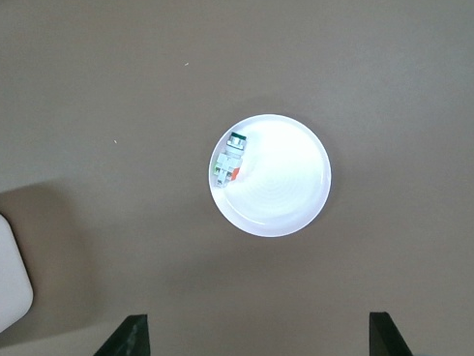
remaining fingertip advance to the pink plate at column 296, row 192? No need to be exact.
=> 41 cm
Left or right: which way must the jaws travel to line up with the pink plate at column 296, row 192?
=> Right
